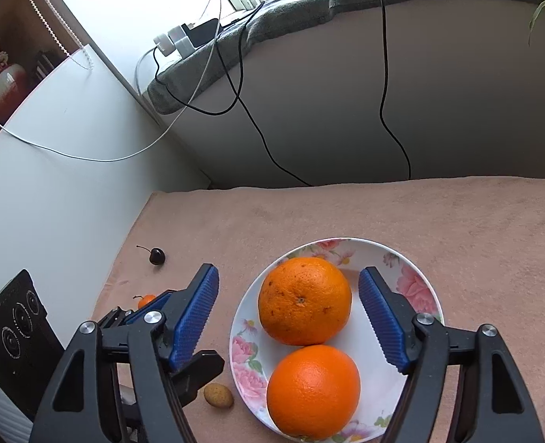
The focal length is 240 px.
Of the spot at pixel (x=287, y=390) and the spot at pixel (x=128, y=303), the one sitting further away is the spot at pixel (x=128, y=303).
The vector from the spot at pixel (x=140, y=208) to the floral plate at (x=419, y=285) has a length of 54.5 cm.
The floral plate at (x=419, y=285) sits 15.3 cm from the camera.
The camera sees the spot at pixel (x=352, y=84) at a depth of 28.1 cm.
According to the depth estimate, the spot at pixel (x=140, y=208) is 50.1 cm from the camera.
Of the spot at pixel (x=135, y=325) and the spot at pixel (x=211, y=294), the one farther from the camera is the spot at pixel (x=211, y=294).
